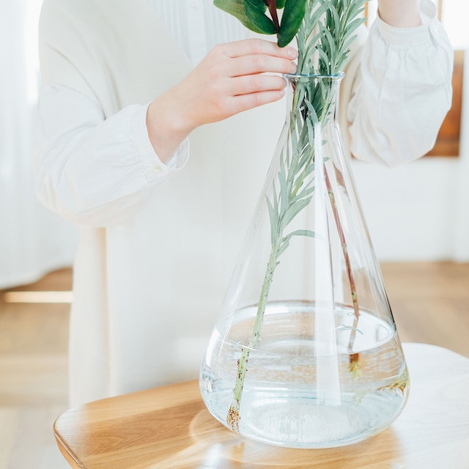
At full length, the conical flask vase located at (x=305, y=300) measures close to 34.5 cm.
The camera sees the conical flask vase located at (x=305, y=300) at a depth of 94.0 cm.
